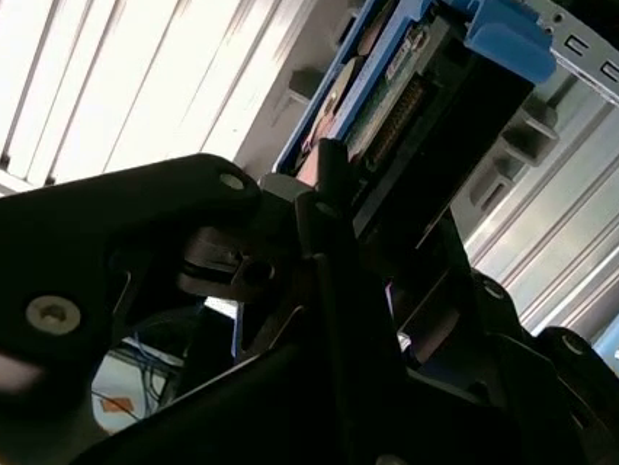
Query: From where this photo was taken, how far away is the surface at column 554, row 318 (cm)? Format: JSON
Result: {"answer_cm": 53.8}
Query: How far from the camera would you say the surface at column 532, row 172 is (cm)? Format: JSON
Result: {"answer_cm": 47.0}
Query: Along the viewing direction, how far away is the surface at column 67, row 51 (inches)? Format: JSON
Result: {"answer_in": 17.6}
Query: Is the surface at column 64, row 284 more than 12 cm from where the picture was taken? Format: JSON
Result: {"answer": false}
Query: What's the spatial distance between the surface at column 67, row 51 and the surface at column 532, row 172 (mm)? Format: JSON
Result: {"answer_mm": 381}
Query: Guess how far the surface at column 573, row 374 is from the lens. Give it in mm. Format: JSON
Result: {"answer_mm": 111}
